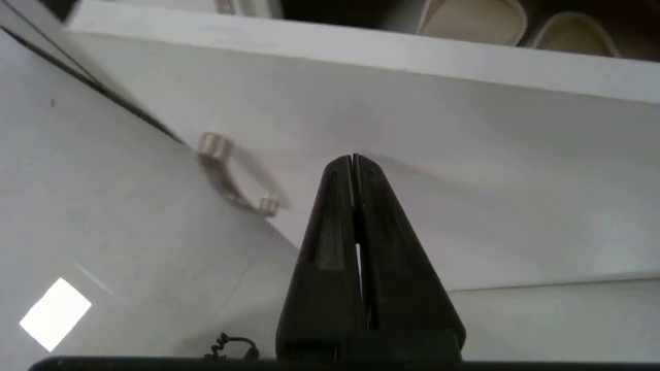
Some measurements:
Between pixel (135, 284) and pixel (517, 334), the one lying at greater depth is pixel (135, 284).
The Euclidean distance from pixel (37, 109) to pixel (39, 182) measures 30.2 cm.
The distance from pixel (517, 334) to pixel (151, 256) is 102.7 cm.
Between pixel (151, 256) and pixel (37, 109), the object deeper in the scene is pixel (37, 109).
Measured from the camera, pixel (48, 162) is 116.3 cm away.
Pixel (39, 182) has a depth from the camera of 114.1 cm.
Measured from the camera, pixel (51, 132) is 120.1 cm away.
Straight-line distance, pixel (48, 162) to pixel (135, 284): 57.2 cm.
